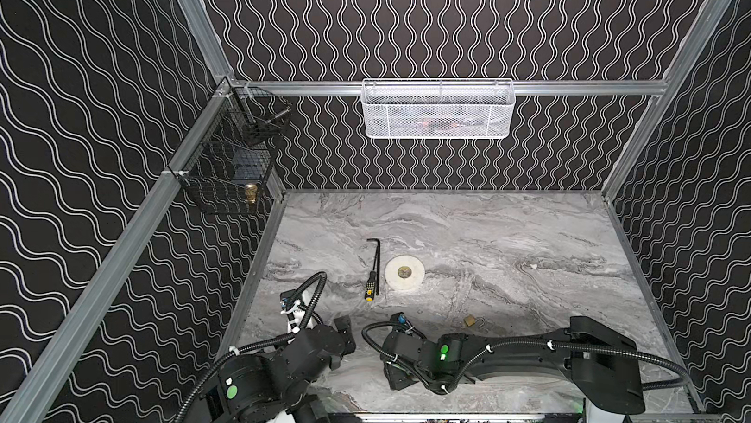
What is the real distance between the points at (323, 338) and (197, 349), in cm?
53.5
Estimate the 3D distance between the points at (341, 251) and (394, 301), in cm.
24.2
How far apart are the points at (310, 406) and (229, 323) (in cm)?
45.5
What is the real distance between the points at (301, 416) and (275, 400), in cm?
22.6
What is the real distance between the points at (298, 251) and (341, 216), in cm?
18.3
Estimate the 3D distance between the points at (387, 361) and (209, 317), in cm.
55.2
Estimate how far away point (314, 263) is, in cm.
104.3
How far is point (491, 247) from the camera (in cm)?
108.0
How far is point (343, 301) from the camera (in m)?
0.96
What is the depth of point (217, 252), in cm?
90.8
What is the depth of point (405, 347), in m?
0.61
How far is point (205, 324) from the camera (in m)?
0.87
